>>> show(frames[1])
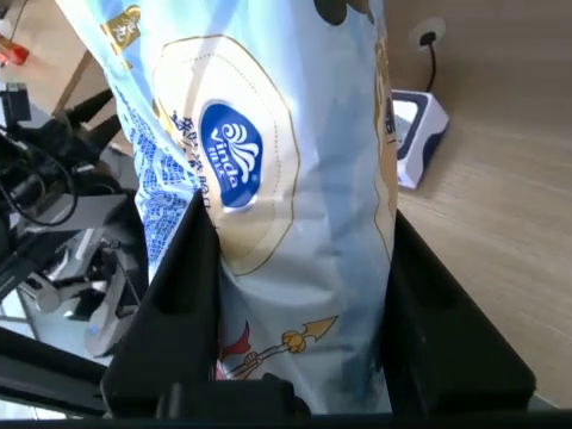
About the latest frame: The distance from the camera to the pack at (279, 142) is 78 mm.
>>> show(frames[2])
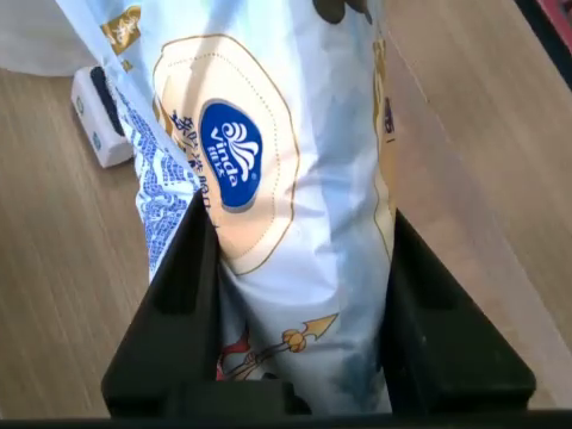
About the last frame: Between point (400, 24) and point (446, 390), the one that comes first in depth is point (446, 390).
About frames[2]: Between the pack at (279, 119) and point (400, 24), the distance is 257 mm.
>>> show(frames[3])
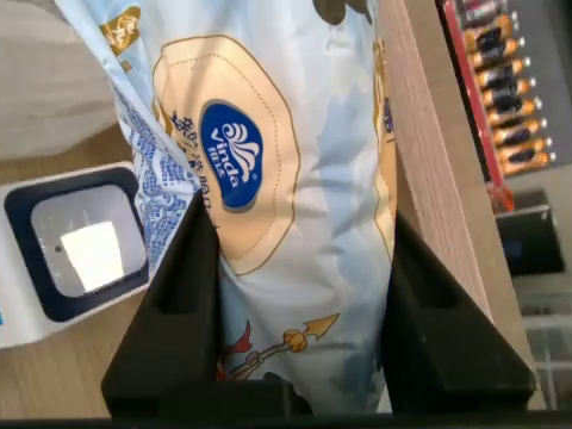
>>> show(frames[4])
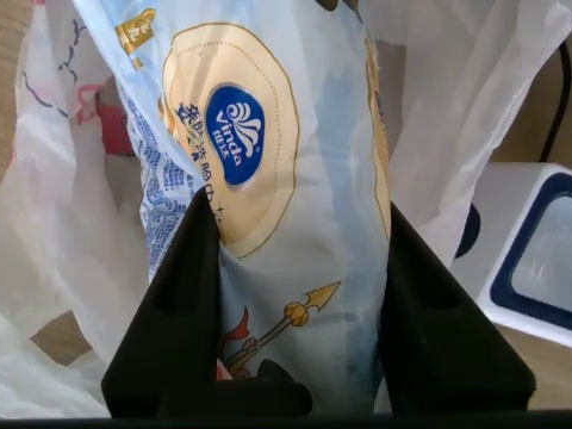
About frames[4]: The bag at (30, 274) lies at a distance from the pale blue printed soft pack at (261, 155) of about 147 mm.
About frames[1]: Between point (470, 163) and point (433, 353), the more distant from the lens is point (470, 163).
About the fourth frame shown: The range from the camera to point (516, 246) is 237 mm.
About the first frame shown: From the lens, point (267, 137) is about 78 mm away.
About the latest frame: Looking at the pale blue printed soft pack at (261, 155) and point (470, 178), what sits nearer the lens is the pale blue printed soft pack at (261, 155).
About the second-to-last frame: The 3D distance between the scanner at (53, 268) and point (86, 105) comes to 109 mm.
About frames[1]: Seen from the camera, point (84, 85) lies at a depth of 825 mm.
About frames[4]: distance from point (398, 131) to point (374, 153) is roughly 191 mm
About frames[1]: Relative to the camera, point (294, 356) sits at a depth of 89 mm.
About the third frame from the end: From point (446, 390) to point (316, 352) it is 27 mm.
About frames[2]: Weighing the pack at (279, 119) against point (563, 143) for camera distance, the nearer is the pack at (279, 119).
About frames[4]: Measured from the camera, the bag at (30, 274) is 169 mm away.
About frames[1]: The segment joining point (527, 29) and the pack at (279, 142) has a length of 570 mm.
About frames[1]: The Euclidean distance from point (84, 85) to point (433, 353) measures 940 mm.
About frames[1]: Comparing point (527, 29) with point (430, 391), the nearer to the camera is point (430, 391).
